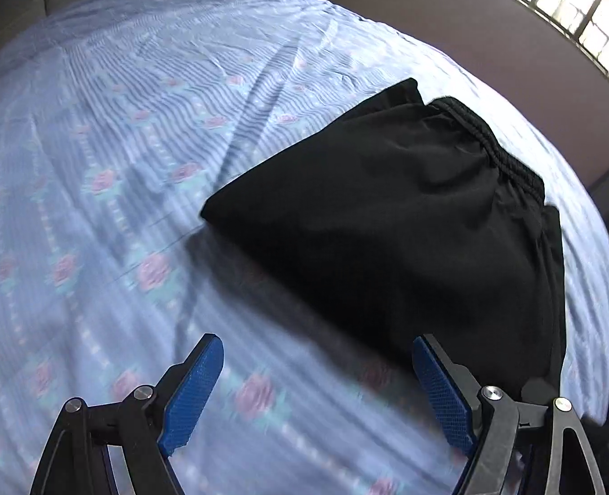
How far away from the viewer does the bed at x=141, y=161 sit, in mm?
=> 184 mm
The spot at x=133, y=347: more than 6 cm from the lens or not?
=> yes
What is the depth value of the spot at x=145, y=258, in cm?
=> 15.0 cm
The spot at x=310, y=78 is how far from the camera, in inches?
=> 11.5 in
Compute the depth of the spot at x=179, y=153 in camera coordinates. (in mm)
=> 194 mm
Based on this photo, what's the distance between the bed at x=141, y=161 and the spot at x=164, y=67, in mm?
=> 182 mm
